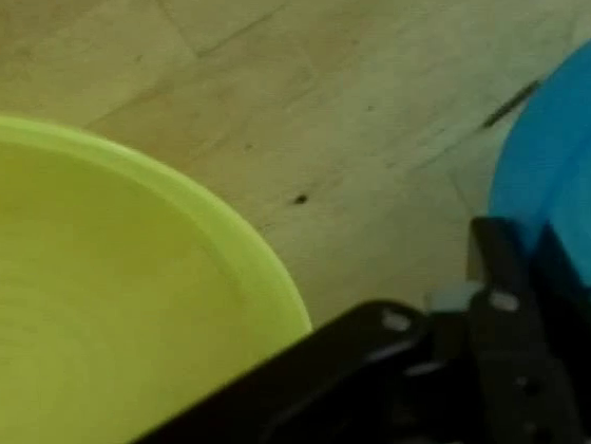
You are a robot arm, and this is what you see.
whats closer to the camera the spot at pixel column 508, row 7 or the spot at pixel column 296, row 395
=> the spot at pixel column 296, row 395
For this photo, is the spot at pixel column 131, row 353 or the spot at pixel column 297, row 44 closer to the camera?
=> the spot at pixel column 297, row 44
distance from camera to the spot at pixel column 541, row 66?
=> ~212 mm
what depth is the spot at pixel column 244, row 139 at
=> ~207 mm
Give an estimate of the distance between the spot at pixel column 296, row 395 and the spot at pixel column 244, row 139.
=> ~114 mm
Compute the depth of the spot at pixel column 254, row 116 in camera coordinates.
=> ~204 mm
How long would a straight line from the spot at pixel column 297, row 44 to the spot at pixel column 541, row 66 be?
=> ~71 mm
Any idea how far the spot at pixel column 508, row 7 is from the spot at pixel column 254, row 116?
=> ~74 mm
